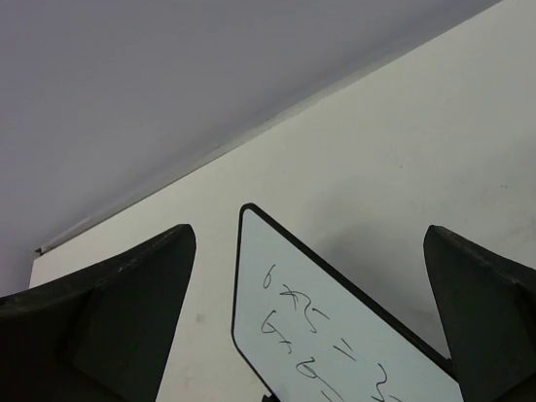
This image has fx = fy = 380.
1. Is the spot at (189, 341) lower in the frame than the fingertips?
Yes.
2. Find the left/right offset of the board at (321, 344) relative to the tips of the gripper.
About 1.4 cm to the right, I think.
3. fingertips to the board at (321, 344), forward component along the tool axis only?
Approximately 2.6 cm.
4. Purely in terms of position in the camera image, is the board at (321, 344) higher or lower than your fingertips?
In the camera image, the board at (321, 344) appears lower than the fingertips.
